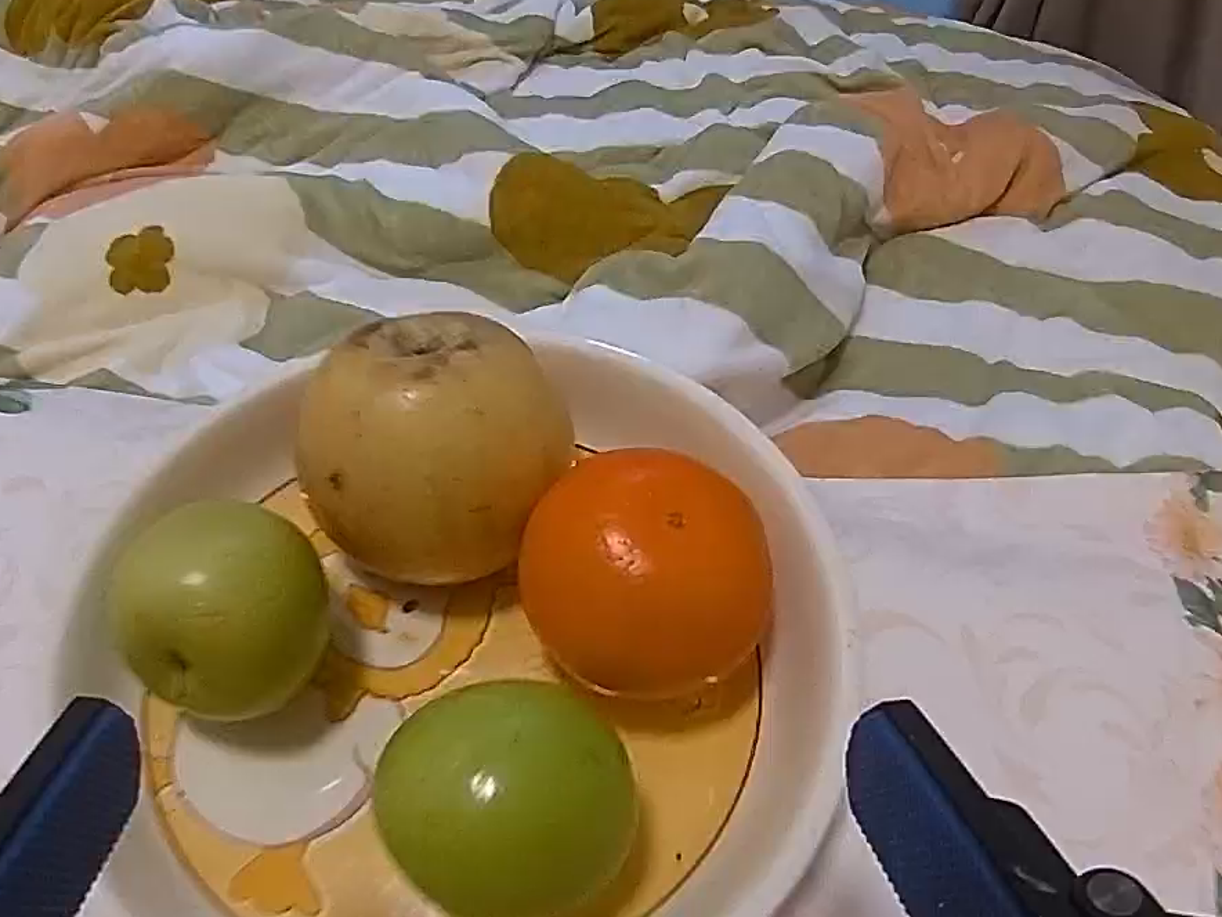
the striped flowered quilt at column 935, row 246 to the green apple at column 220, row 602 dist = 0.633 metres
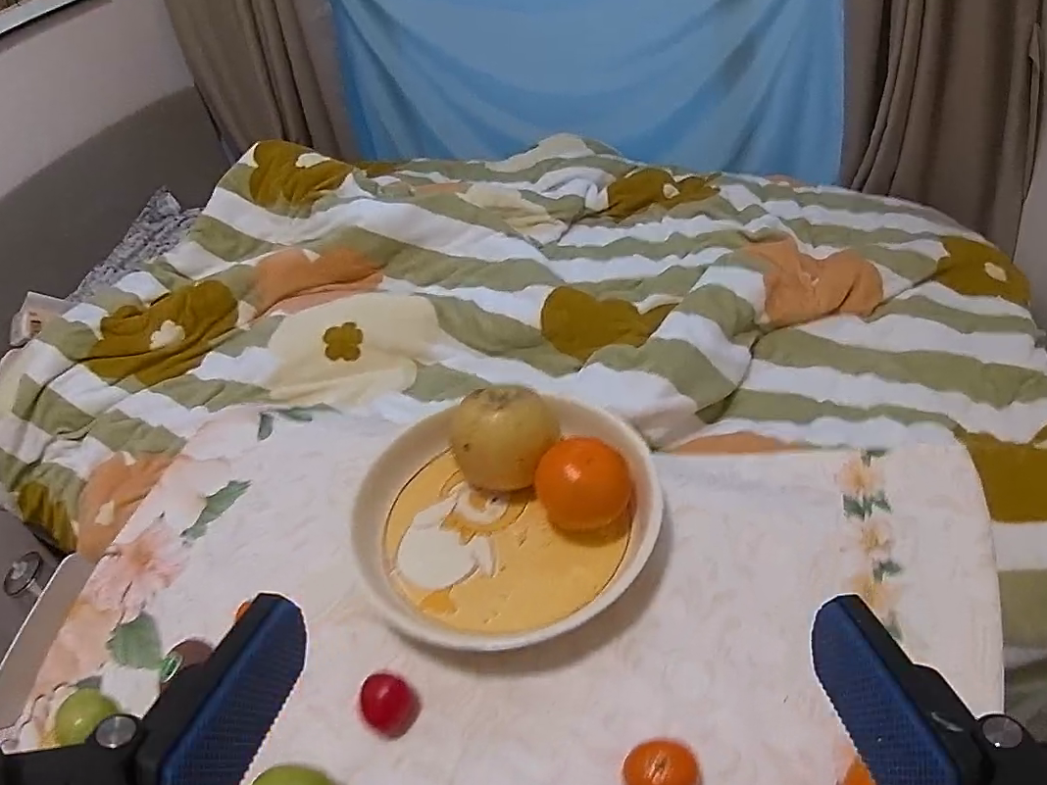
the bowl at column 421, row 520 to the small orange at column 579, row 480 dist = 0.118 metres
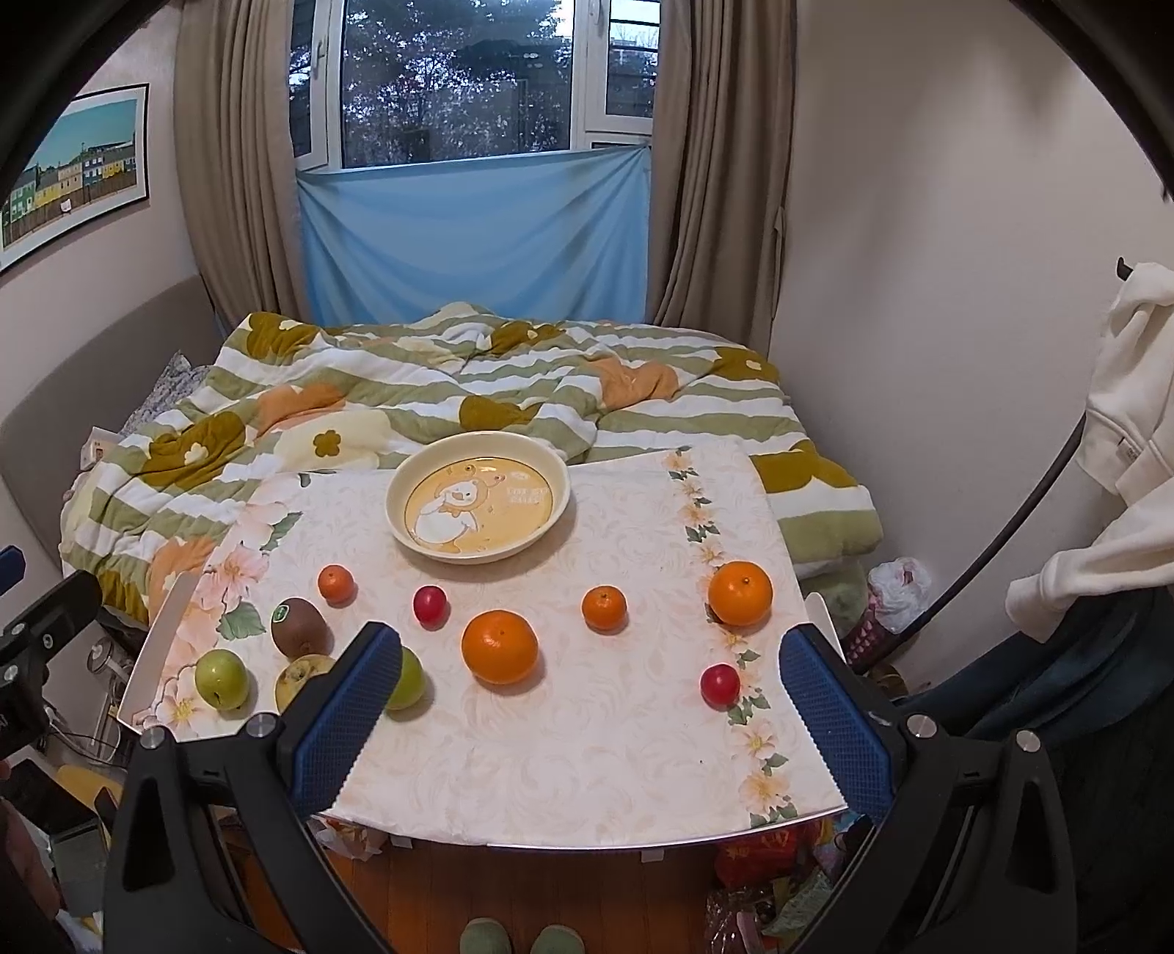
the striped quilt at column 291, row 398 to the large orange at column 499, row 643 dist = 0.952 metres
